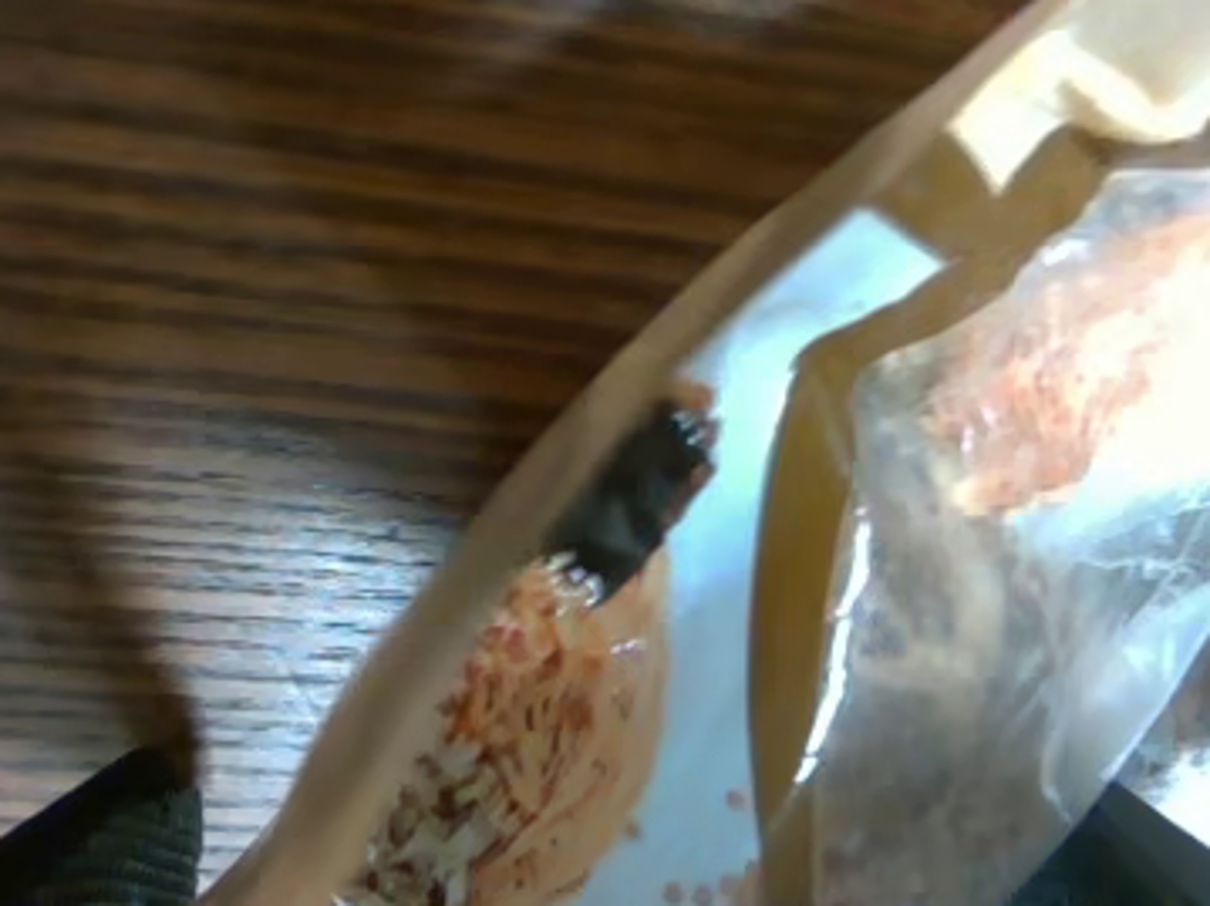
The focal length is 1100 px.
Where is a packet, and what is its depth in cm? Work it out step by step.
Location: (1177, 308)
Edge pixels: (732, 251), (1143, 729)
Apparent size = √((1143 − 732)² + (729 − 251)²) = 630 px
Physical size ≈ 4.7 cm
Depth = focal length × physical size / apparent size = 1100 × 4.7 / 630 = 8.2 cm
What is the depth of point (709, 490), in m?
0.066
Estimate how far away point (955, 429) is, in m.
0.072
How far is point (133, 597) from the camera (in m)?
0.088
